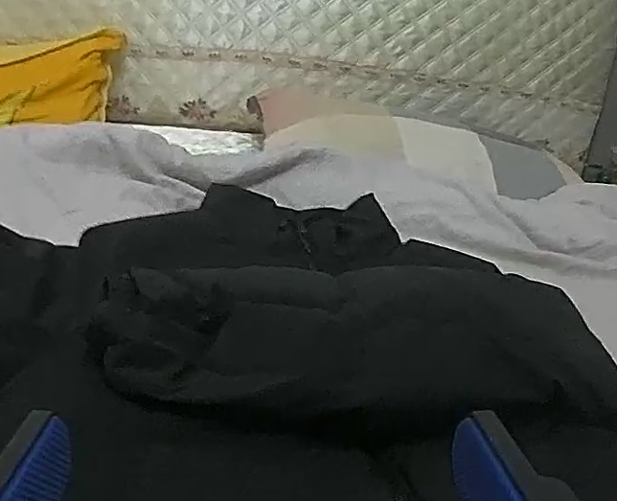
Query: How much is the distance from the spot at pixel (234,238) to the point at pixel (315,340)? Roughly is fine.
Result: 0.22 m
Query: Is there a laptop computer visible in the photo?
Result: No, there is no laptop computer visible in the photo.
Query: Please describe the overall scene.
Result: A black garment with a collar lies across a bed, on top of light-coloured bedding. Behind it are a yellow pillow, a pillow with pale colour blocks and a quilted surface with a floral trim. Two blue gripper tips appear at the lower edge of the view.
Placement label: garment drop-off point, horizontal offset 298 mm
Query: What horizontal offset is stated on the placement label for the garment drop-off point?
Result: The stated horizontal offset is 298 mm.
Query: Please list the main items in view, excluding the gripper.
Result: Black garment, light bedding, two pillows, quilted headboard
